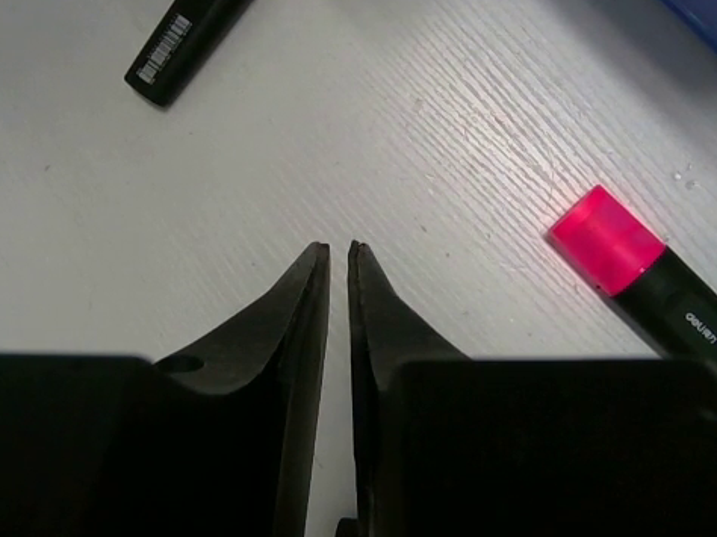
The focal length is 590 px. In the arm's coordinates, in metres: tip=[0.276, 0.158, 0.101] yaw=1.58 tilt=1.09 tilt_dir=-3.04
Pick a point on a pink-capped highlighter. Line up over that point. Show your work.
Pink-capped highlighter: pixel (599, 236)
Where the gripper would land: (386, 276)
Offset right in the picture ≈ 0.079 m
Offset up in the picture ≈ 0.013 m
Picture right, in the arm's axes = (cos(yaw), sin(yaw)) = (cos(1.58), sin(1.58)) = (-0.009, 1.000)
Picture up, in the arm's axes = (-sin(yaw), cos(yaw)) = (-1.000, -0.009)
Move = offset right × picture right + offset up × picture up = 0.079 × (-0.009, 1.000) + 0.013 × (-1.000, -0.009) = (-0.014, 0.079) m
Goal = tip + move = (0.276, 0.158) + (-0.014, 0.079) = (0.262, 0.237) m
Length of the move = √((-0.014)² + 0.079²) = 0.080 m
Already lined up (within 0.02 m)? 0.080 ≥ 0.02, so no
